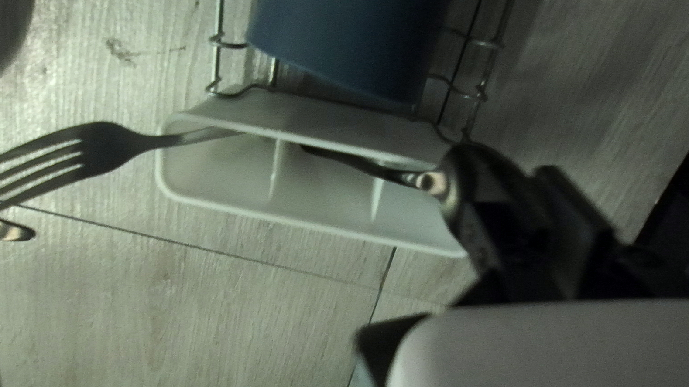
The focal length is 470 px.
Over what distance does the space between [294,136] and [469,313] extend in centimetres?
15.5

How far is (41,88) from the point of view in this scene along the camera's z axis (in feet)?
1.005

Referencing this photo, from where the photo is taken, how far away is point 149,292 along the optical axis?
14.65 inches

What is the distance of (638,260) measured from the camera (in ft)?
0.380

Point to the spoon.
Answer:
[432, 182]

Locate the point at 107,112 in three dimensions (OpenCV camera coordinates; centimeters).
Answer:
(-15.9, -5.4, 31.1)

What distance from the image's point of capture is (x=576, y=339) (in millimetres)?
77

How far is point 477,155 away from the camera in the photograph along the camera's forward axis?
158 mm

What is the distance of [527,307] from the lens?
0.275 ft

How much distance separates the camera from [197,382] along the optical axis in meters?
0.410

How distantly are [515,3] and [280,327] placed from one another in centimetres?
28.5

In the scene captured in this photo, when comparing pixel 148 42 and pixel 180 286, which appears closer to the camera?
pixel 148 42

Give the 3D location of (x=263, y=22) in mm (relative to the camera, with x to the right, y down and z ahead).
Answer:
(-34, -72, 196)

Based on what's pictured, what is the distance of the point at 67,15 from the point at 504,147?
11.30 inches

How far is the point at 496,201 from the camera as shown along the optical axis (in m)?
0.138

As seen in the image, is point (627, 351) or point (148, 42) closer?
point (627, 351)

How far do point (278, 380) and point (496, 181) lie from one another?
326 mm

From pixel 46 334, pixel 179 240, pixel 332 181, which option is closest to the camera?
pixel 332 181

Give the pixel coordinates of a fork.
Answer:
[101, 149]
